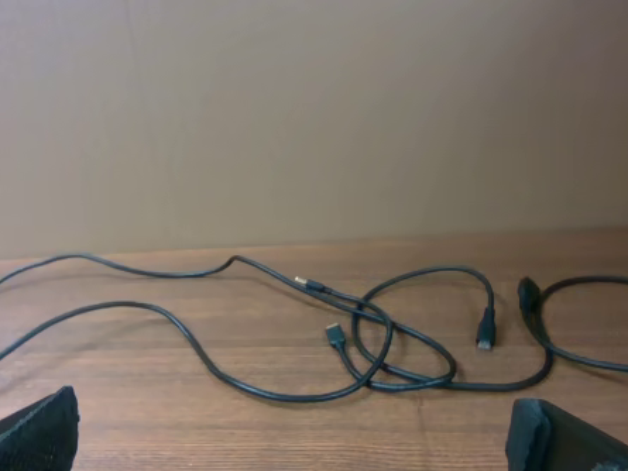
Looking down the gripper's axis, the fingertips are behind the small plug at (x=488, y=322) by 11 in.
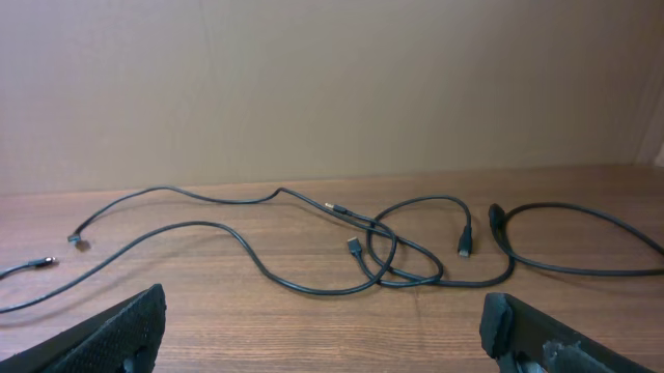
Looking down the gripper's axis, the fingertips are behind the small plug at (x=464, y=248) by 10 in.
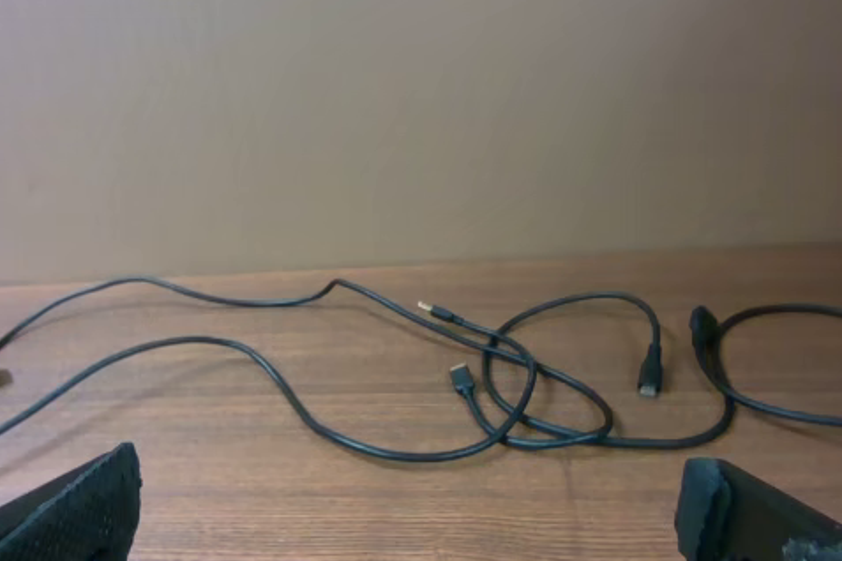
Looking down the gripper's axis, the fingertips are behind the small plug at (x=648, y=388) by 10 in.
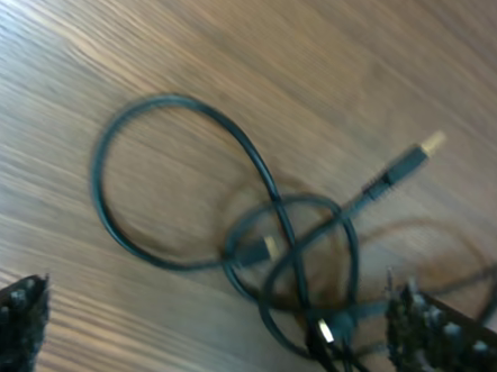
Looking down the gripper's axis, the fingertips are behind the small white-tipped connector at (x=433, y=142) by 7 in.
